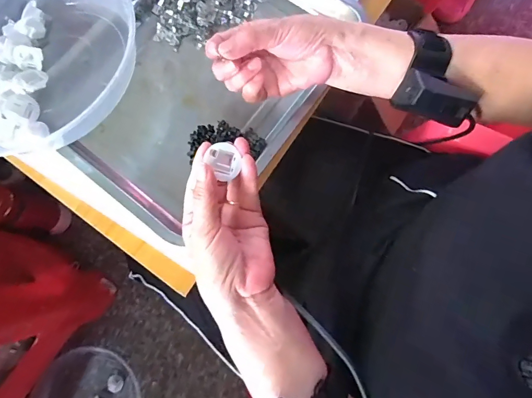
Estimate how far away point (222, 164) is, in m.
0.32
